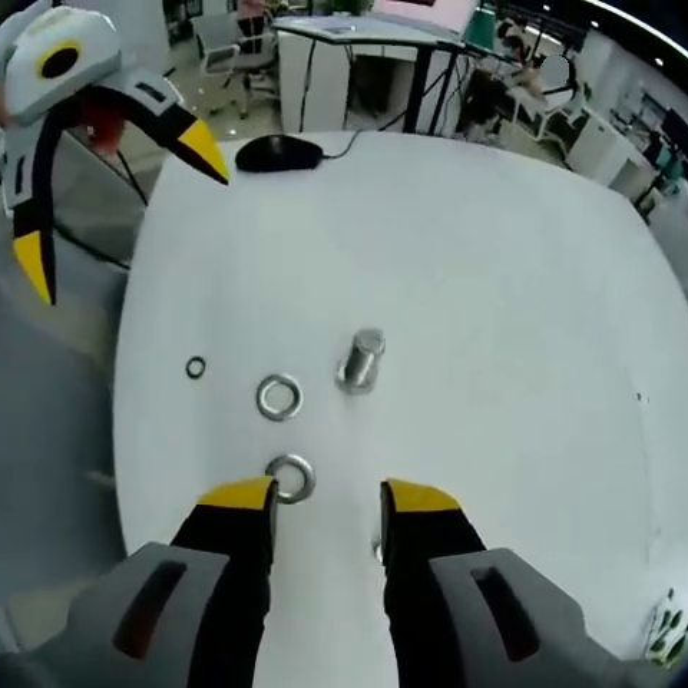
**Should the small washer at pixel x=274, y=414 go down or up in the frame in order to reach the black mouse?**
up

**The small washer is staying where it is; to get the black mouse there, must it go farther from the camera or closer to it?**
closer

**Is the small washer too wide relative to a 54 mm gripper opening?**
nope

